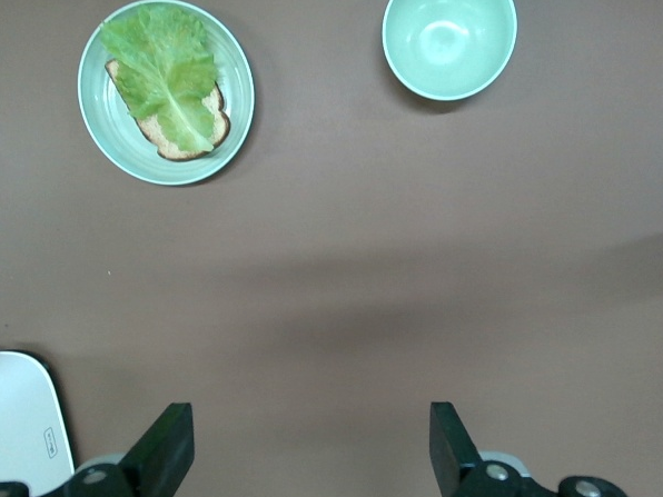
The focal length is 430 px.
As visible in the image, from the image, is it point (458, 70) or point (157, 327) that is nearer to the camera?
point (458, 70)

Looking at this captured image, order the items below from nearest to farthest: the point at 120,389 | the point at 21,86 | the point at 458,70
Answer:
1. the point at 458,70
2. the point at 21,86
3. the point at 120,389

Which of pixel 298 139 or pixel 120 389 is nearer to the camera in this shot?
pixel 298 139

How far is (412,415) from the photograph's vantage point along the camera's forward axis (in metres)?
0.563

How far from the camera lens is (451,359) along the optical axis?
54.7 cm

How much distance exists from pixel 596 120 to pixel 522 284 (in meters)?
0.208

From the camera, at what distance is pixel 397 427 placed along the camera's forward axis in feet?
1.861

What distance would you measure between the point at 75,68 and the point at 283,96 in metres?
0.246

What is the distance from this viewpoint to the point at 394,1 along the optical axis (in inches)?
17.14

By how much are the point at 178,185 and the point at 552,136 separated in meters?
0.446

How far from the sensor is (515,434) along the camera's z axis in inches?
22.10

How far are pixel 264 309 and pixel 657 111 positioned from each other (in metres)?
0.519

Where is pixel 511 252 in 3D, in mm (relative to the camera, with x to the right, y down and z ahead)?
(219, 5, 520)

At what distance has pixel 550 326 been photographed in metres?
0.534

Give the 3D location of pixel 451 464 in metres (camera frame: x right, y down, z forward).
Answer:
(0.034, 0.061, 0.120)

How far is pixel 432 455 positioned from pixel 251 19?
49.2 cm

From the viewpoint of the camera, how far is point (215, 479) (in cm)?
59.4

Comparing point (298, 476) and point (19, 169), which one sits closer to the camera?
point (19, 169)

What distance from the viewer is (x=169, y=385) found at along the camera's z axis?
572 millimetres

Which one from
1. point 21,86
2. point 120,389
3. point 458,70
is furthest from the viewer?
point 120,389

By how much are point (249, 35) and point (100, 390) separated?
0.493 m

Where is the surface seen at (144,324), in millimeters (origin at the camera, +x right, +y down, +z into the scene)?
(-242, 98, 559)

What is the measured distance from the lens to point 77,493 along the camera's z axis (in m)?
0.101
